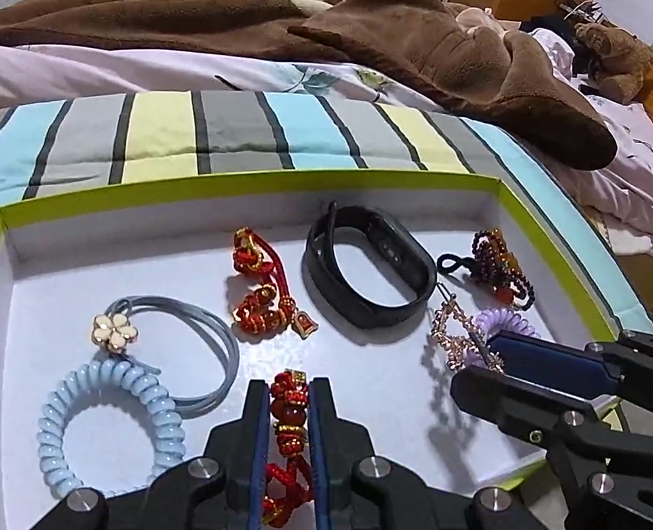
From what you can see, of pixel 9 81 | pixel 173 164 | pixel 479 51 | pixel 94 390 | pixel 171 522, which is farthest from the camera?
pixel 479 51

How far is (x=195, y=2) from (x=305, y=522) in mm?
680

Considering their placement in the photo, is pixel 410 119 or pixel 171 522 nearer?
pixel 171 522

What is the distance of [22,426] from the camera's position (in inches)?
3.95

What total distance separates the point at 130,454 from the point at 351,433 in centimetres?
7.6

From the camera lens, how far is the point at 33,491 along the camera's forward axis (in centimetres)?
8.7

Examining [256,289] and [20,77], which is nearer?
[256,289]

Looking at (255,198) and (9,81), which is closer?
(255,198)

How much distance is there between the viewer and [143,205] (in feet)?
0.512

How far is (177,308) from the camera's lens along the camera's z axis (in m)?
0.148

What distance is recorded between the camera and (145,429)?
0.377 ft

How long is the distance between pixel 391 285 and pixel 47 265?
0.163m

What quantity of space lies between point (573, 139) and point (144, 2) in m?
0.679

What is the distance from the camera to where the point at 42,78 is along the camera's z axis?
33.2 centimetres

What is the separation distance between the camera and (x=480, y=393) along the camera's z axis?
12.7 centimetres

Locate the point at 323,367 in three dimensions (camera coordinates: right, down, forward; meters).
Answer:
(-0.001, 0.040, 0.151)

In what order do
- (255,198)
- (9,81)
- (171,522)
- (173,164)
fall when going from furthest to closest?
(9,81), (173,164), (255,198), (171,522)

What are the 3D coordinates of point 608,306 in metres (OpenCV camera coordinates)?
(0.208, 0.026, 0.233)

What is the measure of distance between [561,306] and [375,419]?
134mm

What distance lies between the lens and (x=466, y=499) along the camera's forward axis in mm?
70

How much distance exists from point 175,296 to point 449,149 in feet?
0.834

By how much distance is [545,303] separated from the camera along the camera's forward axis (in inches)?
8.12

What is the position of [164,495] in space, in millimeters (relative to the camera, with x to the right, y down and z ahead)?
(-31, 45, 63)
